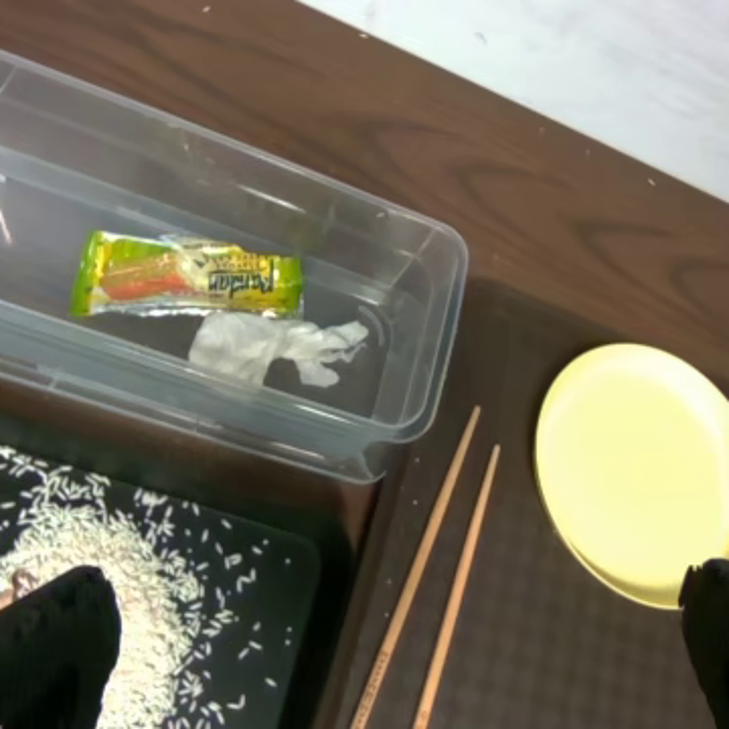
Operator: real length of the snack wrapper? A rough figure will do. Say it as you would aloud.
Robot: thirteen centimetres
Operator: So how far away from us is the snack wrapper in this picture? A rough figure will do. Say it as you would aloud.
Robot: forty-one centimetres
